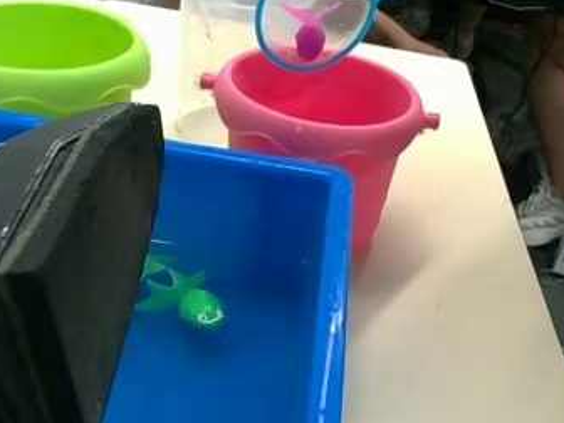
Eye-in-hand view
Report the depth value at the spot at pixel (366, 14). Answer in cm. 34.0
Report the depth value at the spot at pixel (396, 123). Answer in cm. 31.8
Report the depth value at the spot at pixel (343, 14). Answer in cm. 34.4
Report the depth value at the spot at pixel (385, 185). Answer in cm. 34.8
